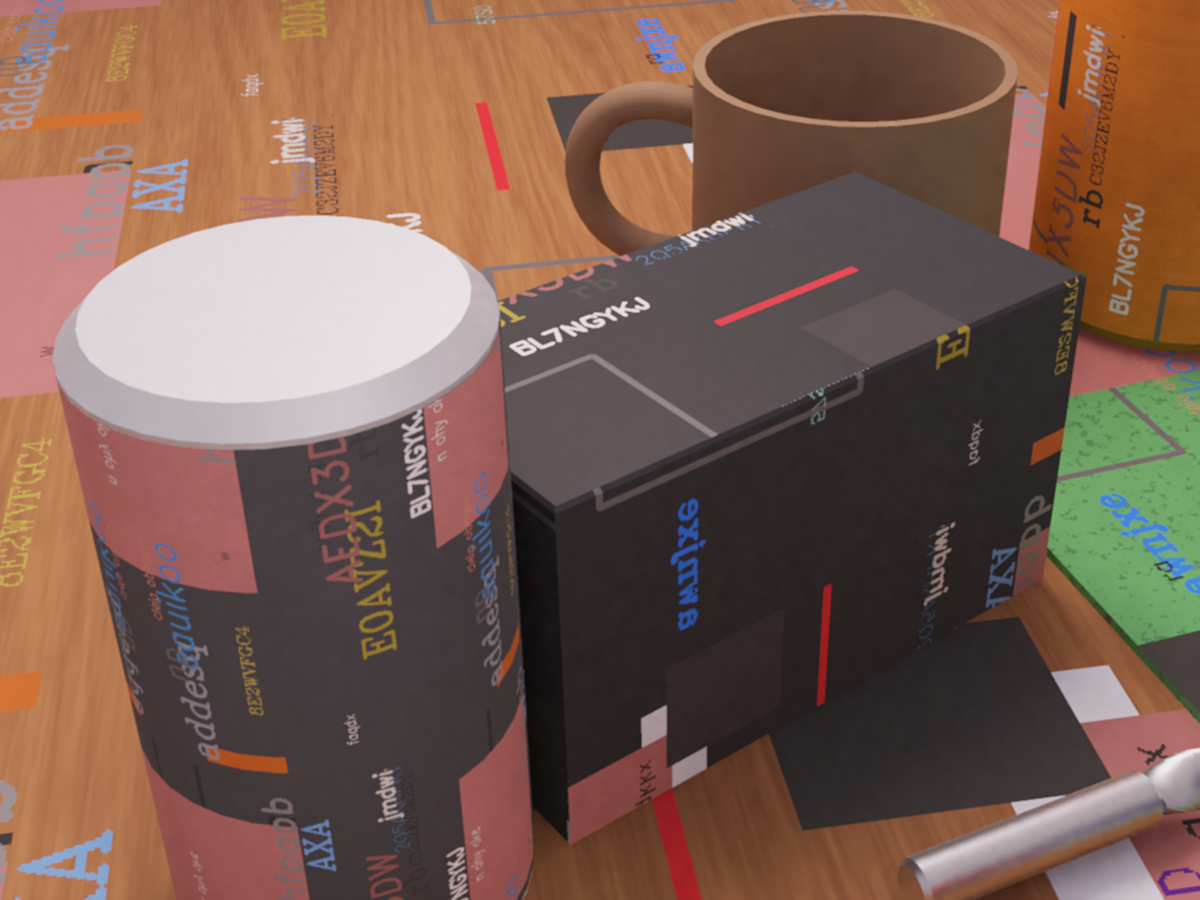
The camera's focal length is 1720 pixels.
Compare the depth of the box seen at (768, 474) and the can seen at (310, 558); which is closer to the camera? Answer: In this photo, of the box seen at (768, 474) and the can seen at (310, 558), the one closer to the camera is the can.
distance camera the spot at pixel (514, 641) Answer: Seen from the camera, the spot at pixel (514, 641) lies at a depth of 28.4 cm.
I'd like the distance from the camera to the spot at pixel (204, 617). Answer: The range from the camera to the spot at pixel (204, 617) is 24.8 cm.
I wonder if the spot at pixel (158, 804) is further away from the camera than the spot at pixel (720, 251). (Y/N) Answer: N
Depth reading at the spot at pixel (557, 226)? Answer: Judging by eye, the spot at pixel (557, 226) is 55.3 cm from the camera.
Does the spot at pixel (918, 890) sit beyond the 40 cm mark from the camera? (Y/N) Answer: N
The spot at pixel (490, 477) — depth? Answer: The camera sees the spot at pixel (490, 477) at a depth of 25.9 cm.
